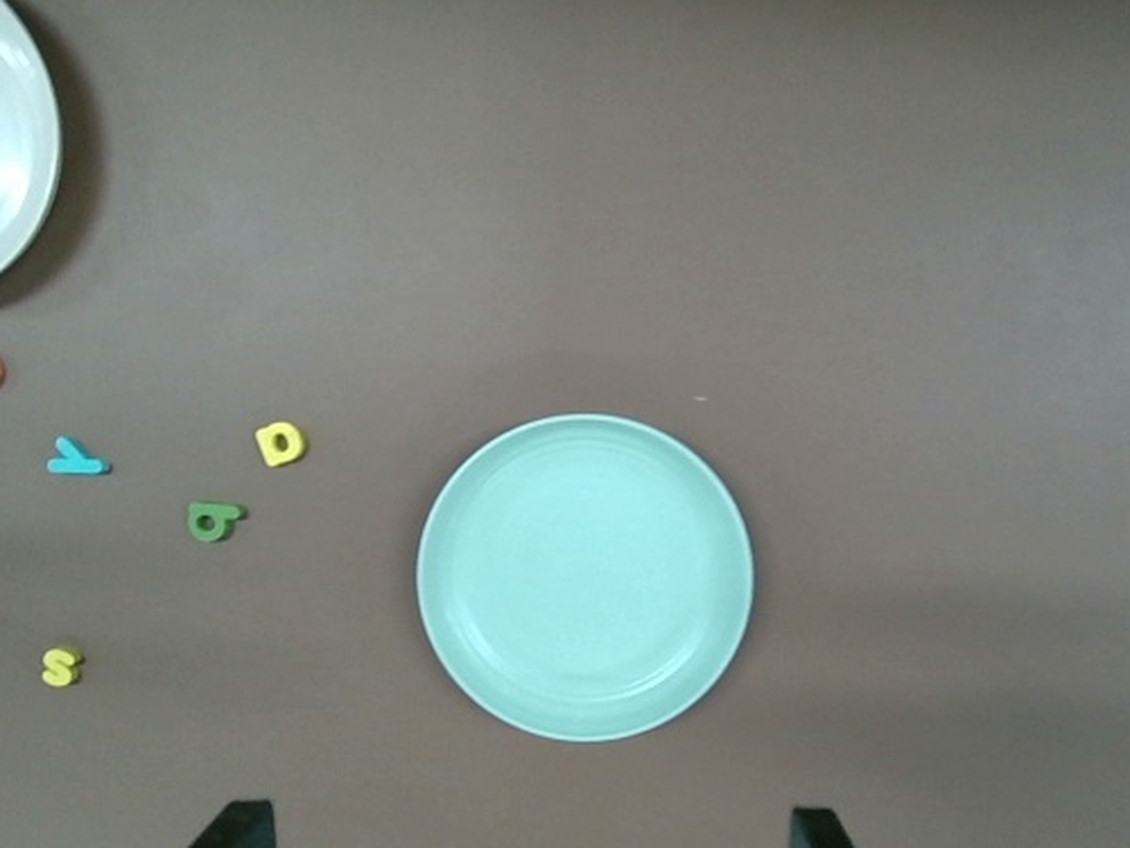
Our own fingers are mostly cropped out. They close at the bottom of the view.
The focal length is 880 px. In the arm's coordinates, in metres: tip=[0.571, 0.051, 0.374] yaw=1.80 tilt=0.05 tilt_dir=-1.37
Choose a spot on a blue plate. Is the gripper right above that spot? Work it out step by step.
Blue plate: pixel (584, 566)
Going straight down, the gripper lands at: (603, 535)
Error right in the image ~ -0.013 m
Error up in the image ~ -0.020 m
Image right, in the arm's axes = (cos(yaw), sin(yaw)) = (cos(1.80), sin(1.80)) = (-0.227, 0.974)
Image up, in the arm's axes = (-sin(yaw), cos(yaw)) = (-0.974, -0.227)
Move = error right * image right + error up * image up = -0.013 * (-0.227, 0.974) + (-0.020) * (-0.974, -0.227) = (0.022, -0.008) m
Goal = tip + move = (0.571, 0.051) + (0.022, -0.008) = (0.593, 0.043) m
Distance to move = sqrt(0.022**2 + (-0.008)**2) = 0.023 m
Lined up (within 0.02 m)? 0.023 >= 0.02, so no
